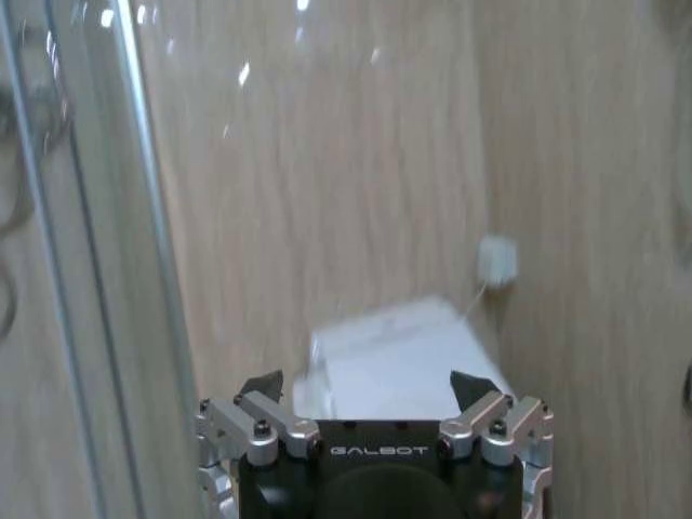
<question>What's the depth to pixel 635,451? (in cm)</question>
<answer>83.7 cm.</answer>
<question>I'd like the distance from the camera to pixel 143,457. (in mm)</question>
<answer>1080 mm.</answer>
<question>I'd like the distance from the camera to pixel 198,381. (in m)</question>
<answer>1.134 m.</answer>
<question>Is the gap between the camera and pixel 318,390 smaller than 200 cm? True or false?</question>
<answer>True.</answer>
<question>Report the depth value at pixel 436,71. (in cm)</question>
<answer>125.4 cm.</answer>
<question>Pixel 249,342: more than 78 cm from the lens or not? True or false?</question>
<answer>True.</answer>
